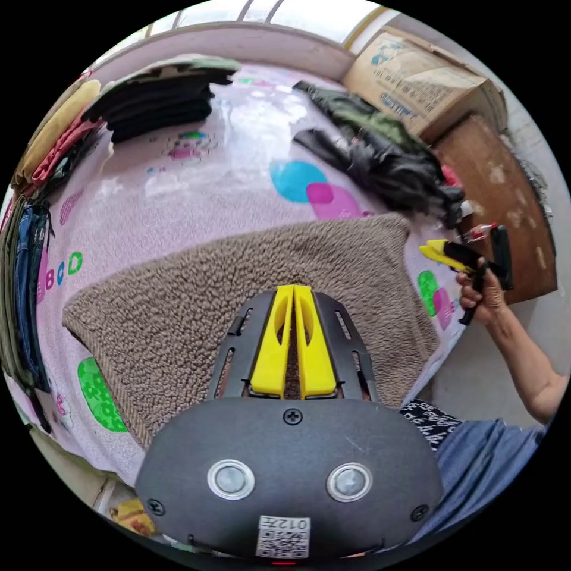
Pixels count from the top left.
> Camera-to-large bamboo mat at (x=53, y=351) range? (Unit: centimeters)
I'd need a view that shows the large bamboo mat, and this one doesn't.
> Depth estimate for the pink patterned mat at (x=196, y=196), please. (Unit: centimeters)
Maybe 20.8 centimeters.
